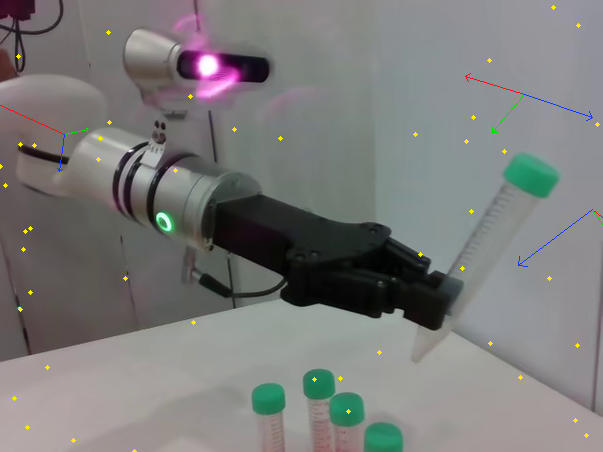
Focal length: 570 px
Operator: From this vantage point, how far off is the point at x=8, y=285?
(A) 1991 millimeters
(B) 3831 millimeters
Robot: A
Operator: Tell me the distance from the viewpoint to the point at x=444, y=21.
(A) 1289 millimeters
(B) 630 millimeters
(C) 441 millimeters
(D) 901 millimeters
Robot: B
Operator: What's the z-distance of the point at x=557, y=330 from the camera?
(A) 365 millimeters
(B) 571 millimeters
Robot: B
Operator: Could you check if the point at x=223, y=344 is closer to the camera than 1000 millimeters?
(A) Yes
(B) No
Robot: A
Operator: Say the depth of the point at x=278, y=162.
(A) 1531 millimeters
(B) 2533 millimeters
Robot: A
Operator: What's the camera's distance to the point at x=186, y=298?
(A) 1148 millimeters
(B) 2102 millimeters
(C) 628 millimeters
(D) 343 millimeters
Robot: B
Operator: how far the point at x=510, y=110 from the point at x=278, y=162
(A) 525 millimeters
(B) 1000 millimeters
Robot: B
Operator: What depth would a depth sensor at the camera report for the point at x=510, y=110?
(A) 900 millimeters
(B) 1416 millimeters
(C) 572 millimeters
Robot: C
